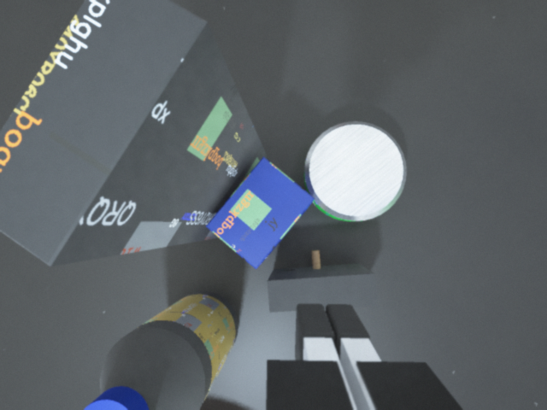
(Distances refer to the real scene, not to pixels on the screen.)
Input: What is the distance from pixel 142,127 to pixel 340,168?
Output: 8 inches
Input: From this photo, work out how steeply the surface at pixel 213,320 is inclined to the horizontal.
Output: 90 deg
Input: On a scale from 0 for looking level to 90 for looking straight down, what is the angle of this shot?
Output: 85 deg
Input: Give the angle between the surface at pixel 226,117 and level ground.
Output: 90 deg
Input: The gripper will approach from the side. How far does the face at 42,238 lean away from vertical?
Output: 90 deg
